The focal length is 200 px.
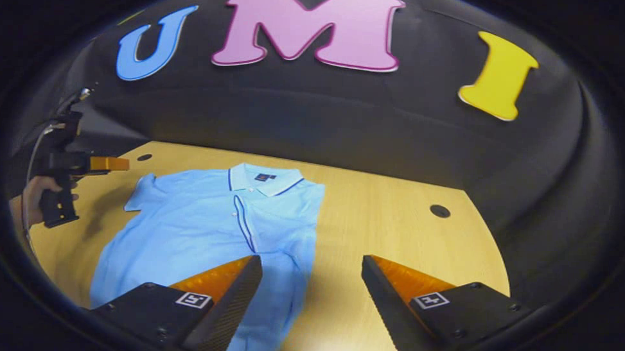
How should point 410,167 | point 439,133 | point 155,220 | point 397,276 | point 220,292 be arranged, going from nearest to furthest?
1. point 220,292
2. point 397,276
3. point 155,220
4. point 439,133
5. point 410,167

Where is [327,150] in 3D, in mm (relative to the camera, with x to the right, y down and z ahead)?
(39, -75, 508)

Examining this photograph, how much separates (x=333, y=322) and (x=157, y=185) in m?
0.500

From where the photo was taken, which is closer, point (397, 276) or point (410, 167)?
point (397, 276)

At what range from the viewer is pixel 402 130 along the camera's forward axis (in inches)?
15.94

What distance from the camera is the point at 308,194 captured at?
427mm

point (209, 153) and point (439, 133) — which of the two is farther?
point (209, 153)

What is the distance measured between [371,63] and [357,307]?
1.552 feet

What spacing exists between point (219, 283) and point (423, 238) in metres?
0.394

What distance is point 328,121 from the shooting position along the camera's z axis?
439 mm

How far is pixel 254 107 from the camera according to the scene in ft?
1.446

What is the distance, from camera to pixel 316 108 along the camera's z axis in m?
0.418

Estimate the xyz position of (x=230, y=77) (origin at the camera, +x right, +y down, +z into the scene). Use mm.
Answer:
(-196, -273, 376)

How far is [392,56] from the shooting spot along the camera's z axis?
277mm

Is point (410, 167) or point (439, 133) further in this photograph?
point (410, 167)

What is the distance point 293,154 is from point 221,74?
327mm

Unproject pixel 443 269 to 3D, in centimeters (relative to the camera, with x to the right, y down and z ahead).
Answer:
(25.5, 19.9, 25.9)

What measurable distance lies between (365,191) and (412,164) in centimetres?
15.8

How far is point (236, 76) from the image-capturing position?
1.219 feet

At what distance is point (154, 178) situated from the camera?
1.275ft

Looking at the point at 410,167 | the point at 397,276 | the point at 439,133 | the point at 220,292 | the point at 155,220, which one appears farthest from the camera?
the point at 410,167

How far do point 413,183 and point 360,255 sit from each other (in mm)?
352

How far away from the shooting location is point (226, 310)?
6.2 centimetres
